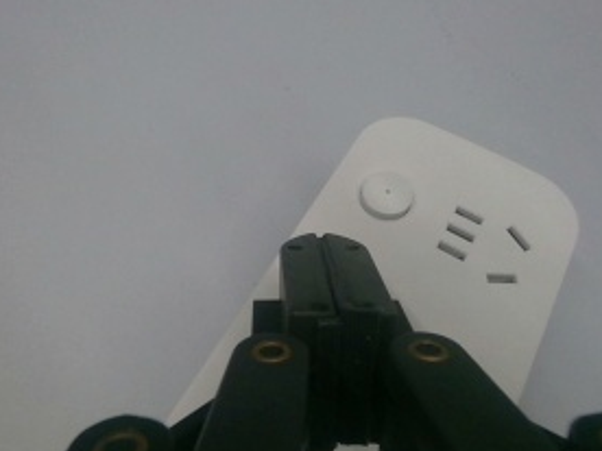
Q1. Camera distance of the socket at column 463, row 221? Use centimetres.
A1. 13.1 centimetres

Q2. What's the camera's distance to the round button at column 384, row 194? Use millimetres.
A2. 133 millimetres

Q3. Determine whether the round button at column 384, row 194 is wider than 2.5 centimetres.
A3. No

